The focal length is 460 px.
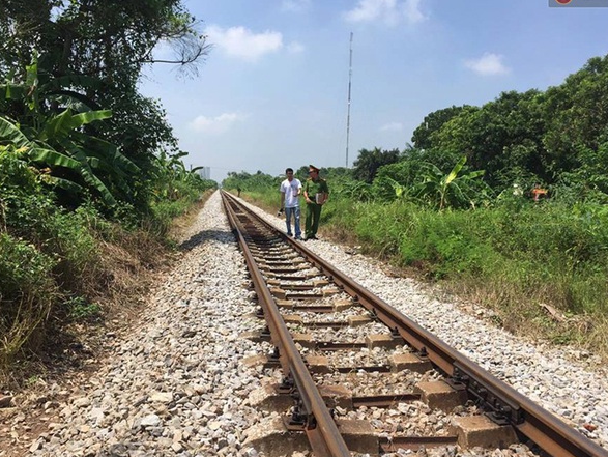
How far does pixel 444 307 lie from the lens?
600 centimetres

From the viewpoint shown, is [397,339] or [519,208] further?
[519,208]

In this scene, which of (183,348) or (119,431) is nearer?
(119,431)

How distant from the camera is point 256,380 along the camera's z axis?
353cm

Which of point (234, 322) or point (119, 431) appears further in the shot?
point (234, 322)

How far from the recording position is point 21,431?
10.4 ft

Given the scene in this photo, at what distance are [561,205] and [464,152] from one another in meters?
19.2

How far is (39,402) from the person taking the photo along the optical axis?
11.6 feet

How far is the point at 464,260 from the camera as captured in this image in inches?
291

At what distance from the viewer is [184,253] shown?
10.6 m

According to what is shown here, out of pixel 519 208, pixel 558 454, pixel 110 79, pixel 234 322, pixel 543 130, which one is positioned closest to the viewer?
pixel 558 454

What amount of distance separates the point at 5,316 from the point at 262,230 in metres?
11.0

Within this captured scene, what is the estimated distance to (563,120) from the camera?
24076 millimetres

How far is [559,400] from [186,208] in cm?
2199

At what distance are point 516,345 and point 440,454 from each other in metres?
2.36

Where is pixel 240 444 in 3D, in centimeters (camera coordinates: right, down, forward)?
(-37, 127, 274)

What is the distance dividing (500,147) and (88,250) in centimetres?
2470

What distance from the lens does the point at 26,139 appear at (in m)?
7.41

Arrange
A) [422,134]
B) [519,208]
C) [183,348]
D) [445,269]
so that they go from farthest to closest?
[422,134], [519,208], [445,269], [183,348]

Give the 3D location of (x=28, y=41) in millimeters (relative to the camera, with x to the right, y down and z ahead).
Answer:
(-6134, -4150, 10371)

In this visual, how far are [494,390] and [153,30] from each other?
11773 millimetres

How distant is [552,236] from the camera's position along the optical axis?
676cm

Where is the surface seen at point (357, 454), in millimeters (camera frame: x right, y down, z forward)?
(307, 1286, 2635)
